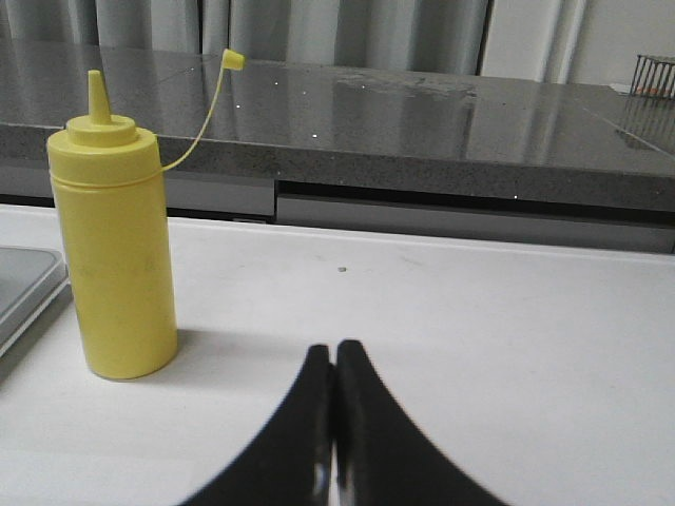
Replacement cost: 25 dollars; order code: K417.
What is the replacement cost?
The replacement cost is 25 dollars.
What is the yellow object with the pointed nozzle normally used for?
Squeezing out sauce
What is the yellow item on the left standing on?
A white tabletop
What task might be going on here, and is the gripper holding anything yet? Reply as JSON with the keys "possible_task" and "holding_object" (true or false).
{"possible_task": "handling the yellow squeeze bottle", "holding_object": false}
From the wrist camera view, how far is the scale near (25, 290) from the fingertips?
35.5 cm.
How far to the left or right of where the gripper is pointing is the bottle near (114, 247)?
13.5 cm left.
